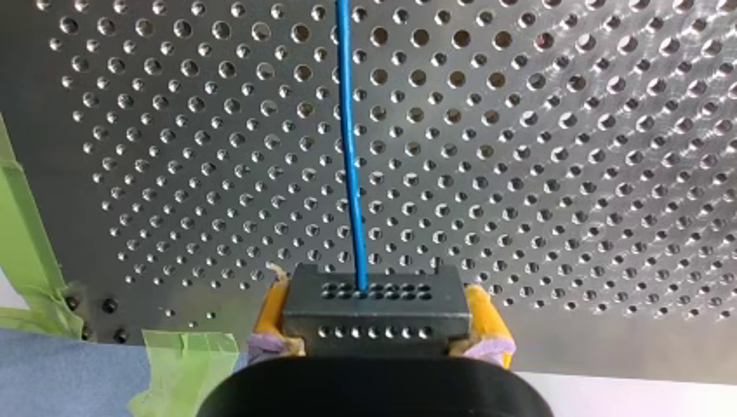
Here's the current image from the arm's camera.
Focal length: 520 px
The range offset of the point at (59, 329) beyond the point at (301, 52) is thirteen centimetres.
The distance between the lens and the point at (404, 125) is twenty-nine centimetres.
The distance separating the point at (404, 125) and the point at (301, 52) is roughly seven centimetres.
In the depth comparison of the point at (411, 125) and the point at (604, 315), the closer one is the point at (411, 125).
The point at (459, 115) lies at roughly twenty-eight centimetres from the camera.
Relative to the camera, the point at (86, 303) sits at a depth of thirty-eight centimetres.
